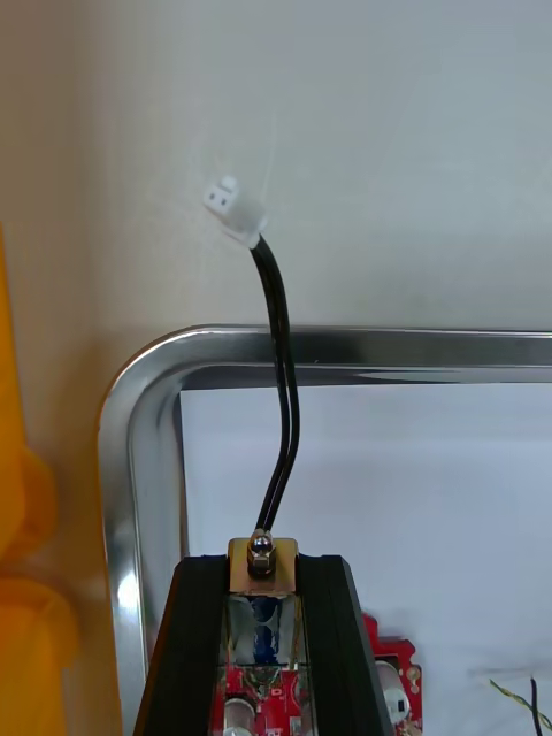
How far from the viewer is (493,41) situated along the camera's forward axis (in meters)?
0.144

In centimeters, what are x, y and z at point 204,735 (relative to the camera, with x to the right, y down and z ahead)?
(-0.9, 5.3, 6.3)

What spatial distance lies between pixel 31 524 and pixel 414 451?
0.486 ft

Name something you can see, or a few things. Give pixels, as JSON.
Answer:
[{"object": "black cable", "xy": [289, 381]}]

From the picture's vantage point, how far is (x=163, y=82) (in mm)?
144

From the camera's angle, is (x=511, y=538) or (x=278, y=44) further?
(x=511, y=538)

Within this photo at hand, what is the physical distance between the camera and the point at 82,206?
0.152m

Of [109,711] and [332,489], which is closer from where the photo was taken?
[332,489]

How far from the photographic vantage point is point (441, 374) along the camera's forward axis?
166 millimetres

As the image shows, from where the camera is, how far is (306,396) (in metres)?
0.167

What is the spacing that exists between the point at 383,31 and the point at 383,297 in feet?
0.278

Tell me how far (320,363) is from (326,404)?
0.121ft

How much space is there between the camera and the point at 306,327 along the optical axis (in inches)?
5.26

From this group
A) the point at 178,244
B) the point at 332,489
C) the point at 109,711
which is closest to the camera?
the point at 178,244

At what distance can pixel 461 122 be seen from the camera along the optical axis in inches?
5.86

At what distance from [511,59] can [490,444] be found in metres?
0.134

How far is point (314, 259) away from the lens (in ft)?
0.518

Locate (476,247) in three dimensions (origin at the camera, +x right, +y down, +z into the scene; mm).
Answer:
(74, -39, 158)
